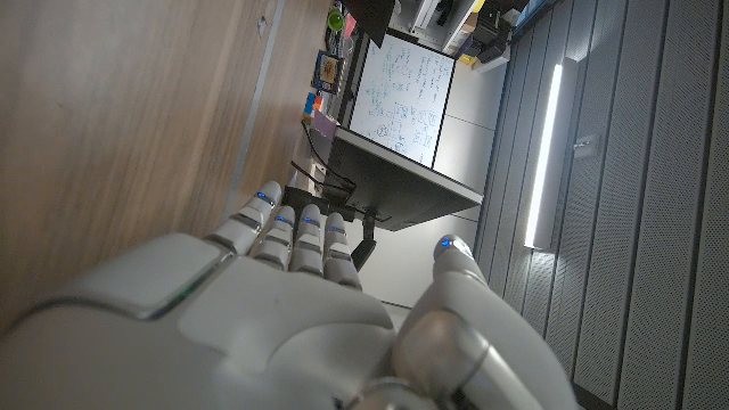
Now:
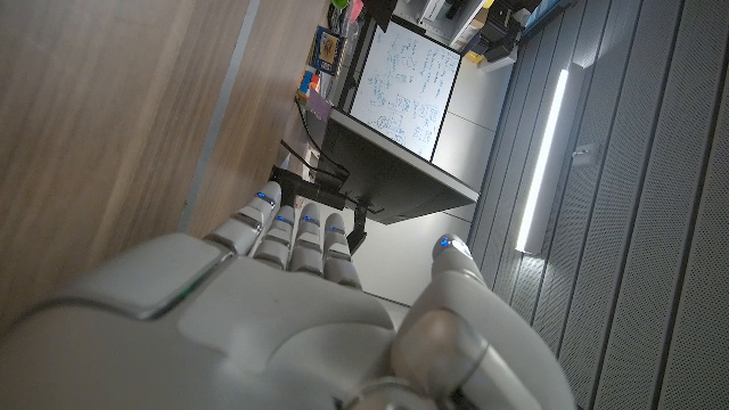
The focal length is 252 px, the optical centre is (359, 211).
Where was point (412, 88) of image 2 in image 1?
[409, 95]
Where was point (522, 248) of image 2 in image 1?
[531, 244]
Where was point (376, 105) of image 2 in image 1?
[375, 114]
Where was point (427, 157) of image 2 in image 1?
[428, 163]
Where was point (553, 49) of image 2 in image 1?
[545, 45]
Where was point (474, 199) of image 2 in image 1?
[478, 201]
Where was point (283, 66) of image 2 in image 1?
[291, 94]
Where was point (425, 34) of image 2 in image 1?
[418, 42]
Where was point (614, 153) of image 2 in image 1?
[615, 143]
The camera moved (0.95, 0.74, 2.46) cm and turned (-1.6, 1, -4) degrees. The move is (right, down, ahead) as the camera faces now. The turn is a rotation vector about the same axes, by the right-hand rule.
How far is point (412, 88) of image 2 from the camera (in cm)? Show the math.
In image 1: (409, 95)
Lens distortion: small, but non-square pixels can throw off triangulation
Depth ≈ 204.7 cm
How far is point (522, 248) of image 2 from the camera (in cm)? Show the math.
In image 1: (531, 244)
Lens distortion: small
With the camera's turn undone = (531, 244) rotated by (1.6, -1, 4) degrees = (522, 248)
Parallax in x = 522 − 522 = 0 px, too small to triangulate
Depth ≈ 166.8 cm
